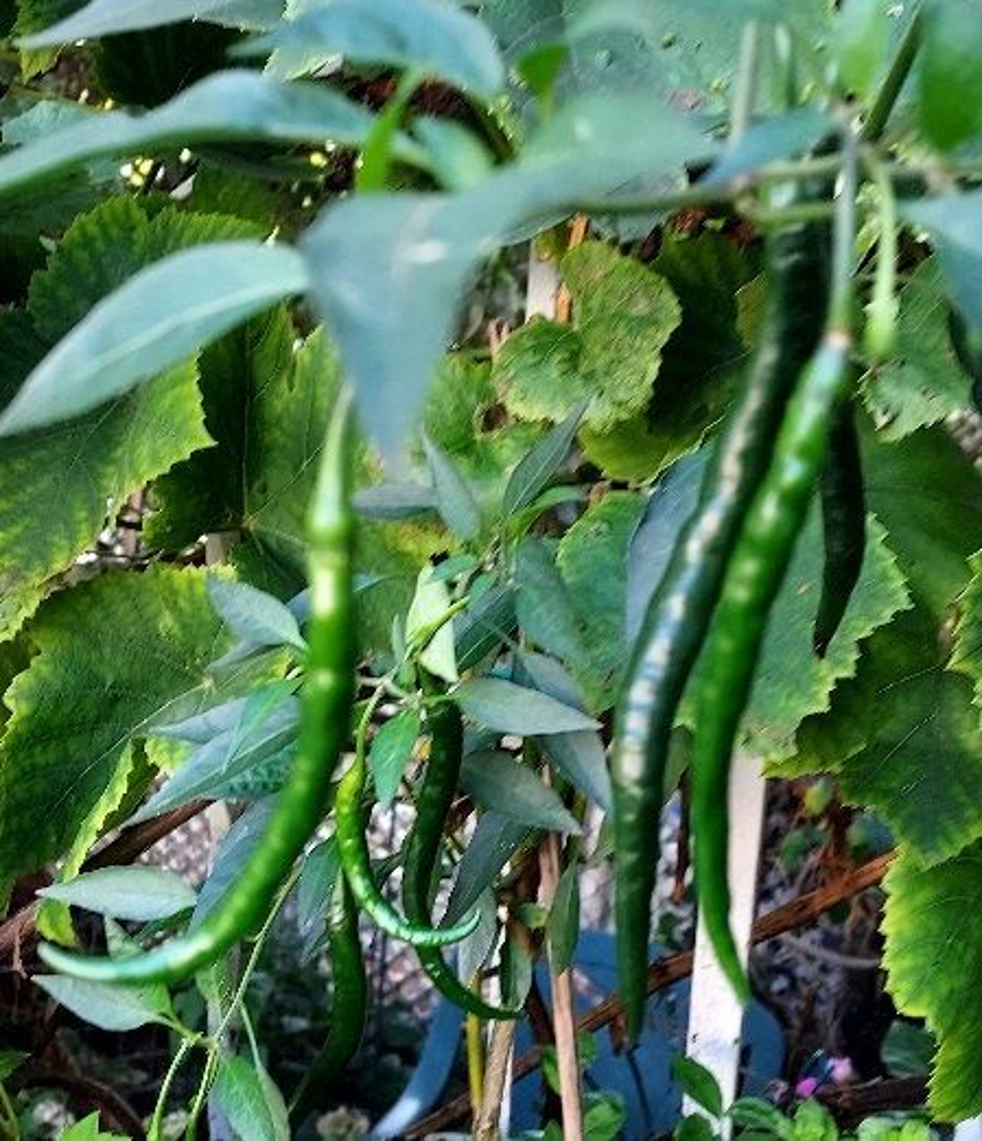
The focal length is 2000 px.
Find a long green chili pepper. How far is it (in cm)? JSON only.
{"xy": [764, 584], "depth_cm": 38.0}
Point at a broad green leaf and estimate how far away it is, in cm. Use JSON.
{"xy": [447, 241], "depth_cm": 33.5}
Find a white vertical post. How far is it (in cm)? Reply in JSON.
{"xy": [707, 973], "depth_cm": 79.8}
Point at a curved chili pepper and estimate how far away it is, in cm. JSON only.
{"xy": [698, 589], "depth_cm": 39.0}
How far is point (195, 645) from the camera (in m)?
0.746
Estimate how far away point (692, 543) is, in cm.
39.2
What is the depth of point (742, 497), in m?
0.388
